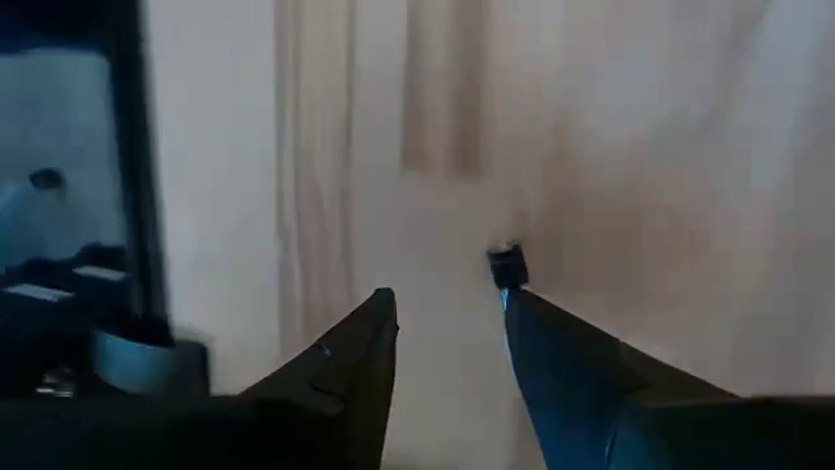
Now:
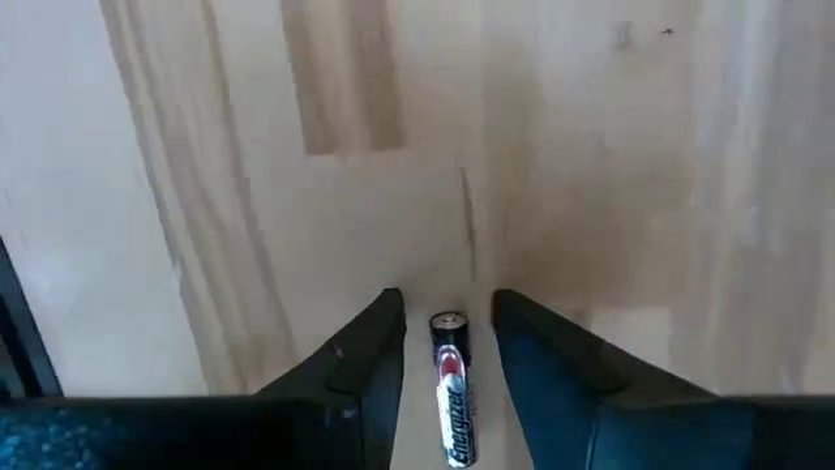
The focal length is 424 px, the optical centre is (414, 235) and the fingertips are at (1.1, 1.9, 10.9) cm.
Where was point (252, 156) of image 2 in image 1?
[359, 164]
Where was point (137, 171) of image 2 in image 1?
[270, 162]
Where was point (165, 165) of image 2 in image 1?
[290, 165]
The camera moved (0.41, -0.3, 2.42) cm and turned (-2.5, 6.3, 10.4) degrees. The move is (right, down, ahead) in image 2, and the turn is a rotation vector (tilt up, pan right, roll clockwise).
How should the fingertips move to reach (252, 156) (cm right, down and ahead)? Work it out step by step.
Match in image 1: (359, 164)
Lens distortion: small
Corrected for the turn = (359, 164) rotated by (2.5, -6.3, -10.4) degrees = (296, 159)
Shift in x = 296 − 252 = 44 px
Pixels from centre = 296 − 414 = -118 px
Depth = (focal length × move right − pixels from centre × move ahead) ÷ shift = (424 × 0.41 − (-118) × 2.42) ÷ 44 = (173.84 − (-285.56)) ÷ 44 = 459.4 ÷ 44 = 10.4 cm
Right of the camera = (x − centre x) × depth ÷ focal length = (252 − 414) × 10.4 ÷ 424 = -4.0 cm
Down from the camera = (y − centre y) × depth ÷ focal length = (156 − 235) × 10.4 ÷ 424 = -1.9 cm
From the fingertips = (right, down, depth) − fingertips = (-4.0, -1.9, 10.4) − (1.1, 1.9, 10.9) = (-5.1, -3.8, -0.5) cm
Would the fingertips close on that exact spot? no
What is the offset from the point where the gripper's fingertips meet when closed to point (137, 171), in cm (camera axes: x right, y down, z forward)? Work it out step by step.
Match in image 1: (270, 162)
Lens distortion: small
Corrected for the turn = (270, 162) rotated by (2.5, -6.3, -10.4) degrees = (201, 172)
Shift in x = 201 − 137 = 64 px
Pixels from centre = 201 − 414 = -213 px
Depth = (focal length × move right − pixels from centre × move ahead) ÷ shift = (424 × 0.41 − (-213) × 2.42) ÷ 64 = (173.84 − (-515.46)) ÷ 64 = 689.3 ÷ 64 = 10.8 cm
Right of the camera = (x − centre x) × depth ÷ focal length = (137 − 414) × 10.8 ÷ 424 = -7.1 cm
Down from the camera = (y − centre y) × depth ÷ focal length = (171 − 235) × 10.8 ÷ 424 = -1.6 cm
From the fingertips = (right, down, depth) − fingertips = (-7.1, -1.6, 10.8) − (1.1, 1.9, 10.9) = (-8.2, -3.5, -0.1) cm
Would the fingertips close on that exact spot? no
